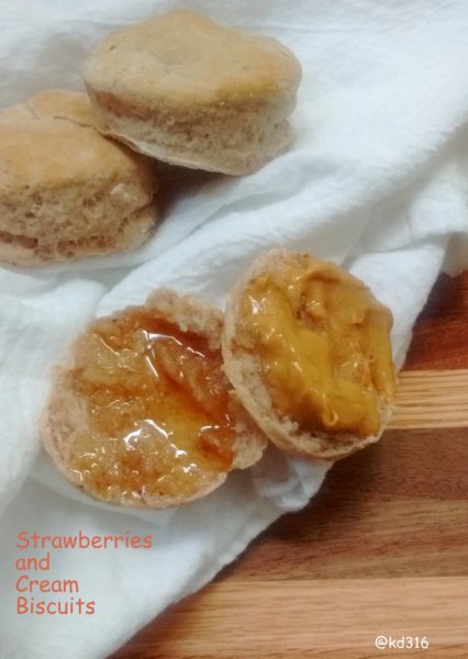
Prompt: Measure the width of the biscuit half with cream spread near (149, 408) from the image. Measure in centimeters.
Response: ~6.5 centimeters.

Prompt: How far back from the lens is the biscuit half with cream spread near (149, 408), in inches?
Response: ~14.6 inches.

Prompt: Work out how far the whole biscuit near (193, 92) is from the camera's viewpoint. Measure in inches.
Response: ~14.5 inches.

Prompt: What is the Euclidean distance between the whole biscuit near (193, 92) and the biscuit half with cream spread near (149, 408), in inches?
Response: ~3.7 inches.

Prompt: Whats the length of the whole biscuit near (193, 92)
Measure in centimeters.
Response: ~6.3 centimeters.

